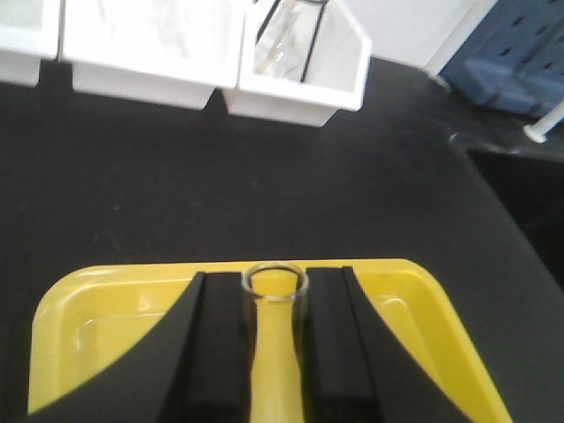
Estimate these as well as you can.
From the camera, how far is pixel <327, 305>?
about 10 cm

Range to pixel <221, 406>?
about 8 cm

does the camera sit more than 20 cm from pixel <266, 365>
no

Can you tell how far pixel <359, 43> is from the camera?
about 49 cm

Please report the distance between the lens and pixel <334, 370>.
about 8 cm

